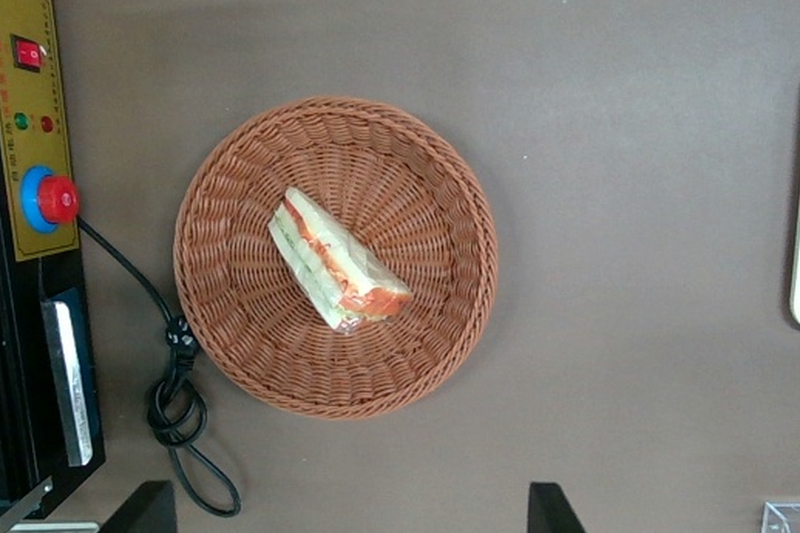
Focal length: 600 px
Q1. Relative to the plastic-wrapped sandwich, is the gripper on the right or the left in this photo?
A1. right

Q2. Avoiding the plastic-wrapped sandwich: gripper up or down in frame?
A2. down

Q3. With this view, which vertical direction should the gripper go to avoid bumping into the basket near (363,159)?
A3. down

